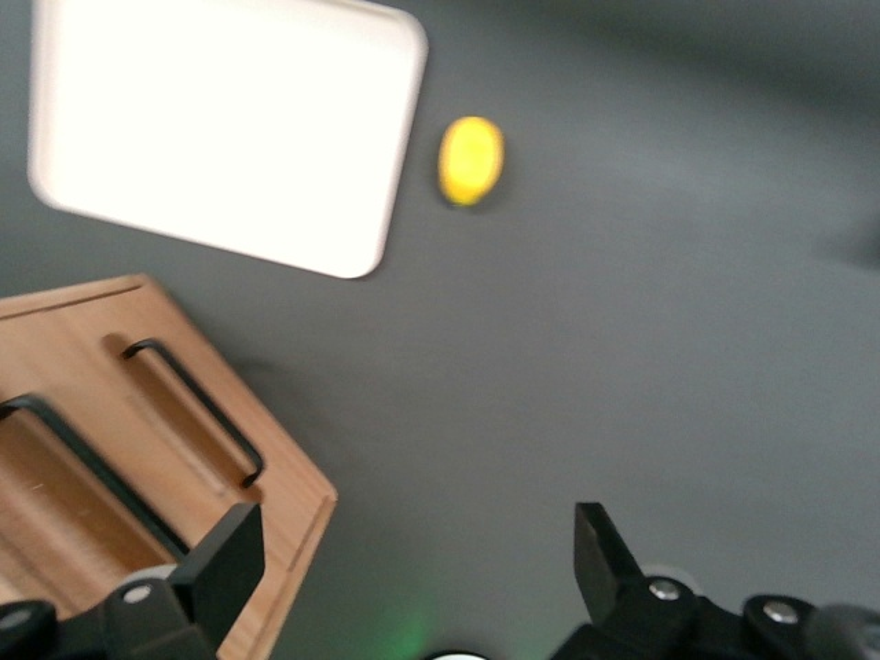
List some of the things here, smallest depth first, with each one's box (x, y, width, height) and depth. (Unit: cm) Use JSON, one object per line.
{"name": "wooden drawer box", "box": [0, 276, 337, 384], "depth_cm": 47.0}
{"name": "yellow lemon", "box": [439, 117, 64, 89], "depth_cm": 51.0}
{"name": "white tray", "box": [29, 0, 399, 278], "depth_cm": 54.7}

